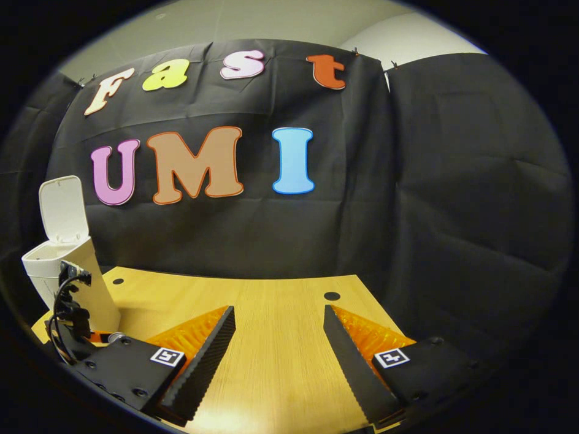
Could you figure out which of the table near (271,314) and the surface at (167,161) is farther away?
the surface at (167,161)
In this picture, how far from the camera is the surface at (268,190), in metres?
around 0.698 metres
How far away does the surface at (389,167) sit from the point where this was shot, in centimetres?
around 76.1 centimetres
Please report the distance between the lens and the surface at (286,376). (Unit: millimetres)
around 263 millimetres
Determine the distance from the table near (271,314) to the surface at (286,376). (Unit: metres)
around 0.227 metres
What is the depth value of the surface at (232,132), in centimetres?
around 63.7 centimetres
